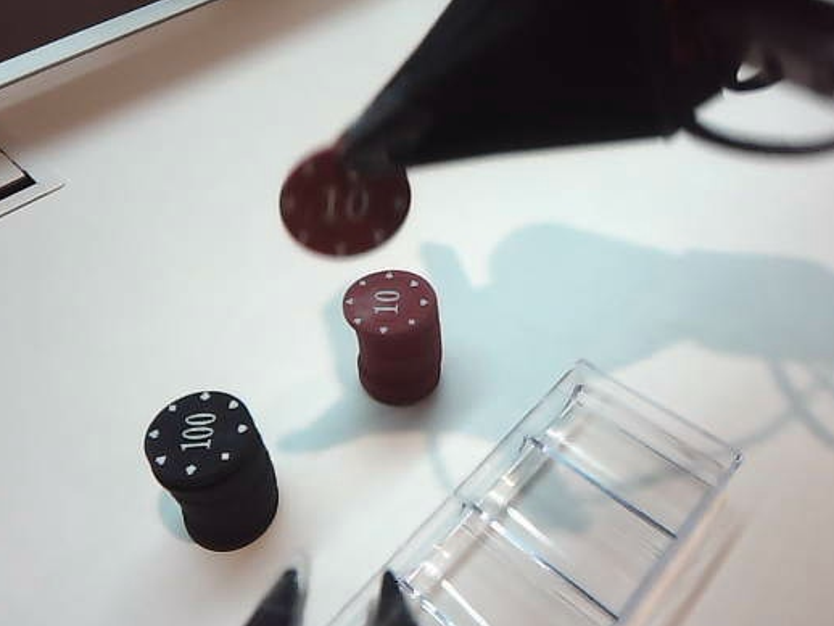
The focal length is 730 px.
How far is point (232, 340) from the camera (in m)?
0.370
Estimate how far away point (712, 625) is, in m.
0.264
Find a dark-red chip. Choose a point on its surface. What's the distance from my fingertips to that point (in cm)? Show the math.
Where the fingertips would meet: pixel (336, 600), depth: about 9.5 cm
Dark-red chip: pixel (338, 210), depth: about 21.0 cm
Forward = object depth - fingertip depth = 21.0 - 9.5 = 11.5 cm
Right of the fingertips: about -1.1 cm
Down from the fingertips: about -6.6 cm
Distance = sqrt(forward^2 + right^2 + down^2) = sqrt(11.5^2 + (-1.1)^2 + (-6.6)^2) = 13.3 cm
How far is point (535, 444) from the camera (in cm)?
31.9
